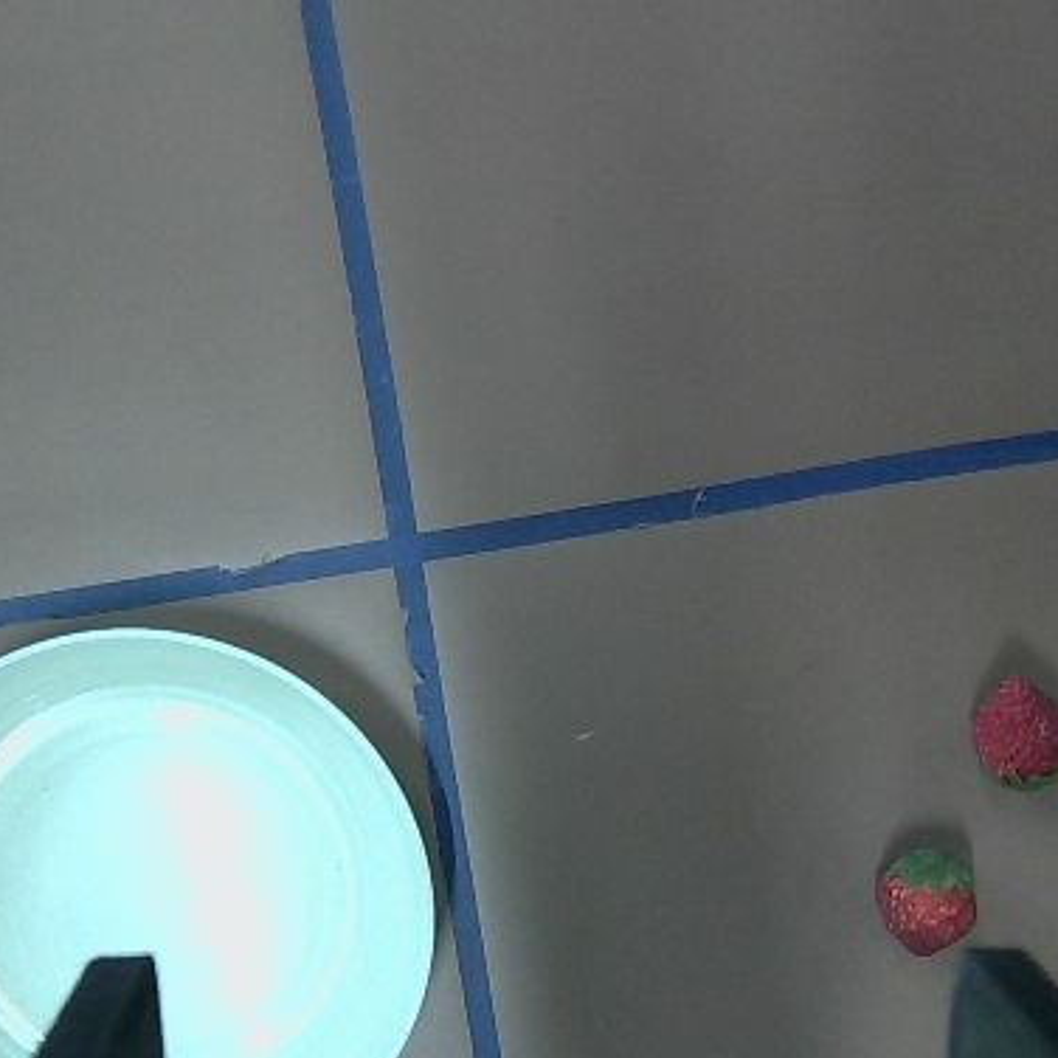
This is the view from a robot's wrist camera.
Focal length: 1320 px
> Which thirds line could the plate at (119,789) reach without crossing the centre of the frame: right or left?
left
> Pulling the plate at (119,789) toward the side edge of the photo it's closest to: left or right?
left
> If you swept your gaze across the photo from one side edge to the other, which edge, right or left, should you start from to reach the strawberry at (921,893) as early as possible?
right
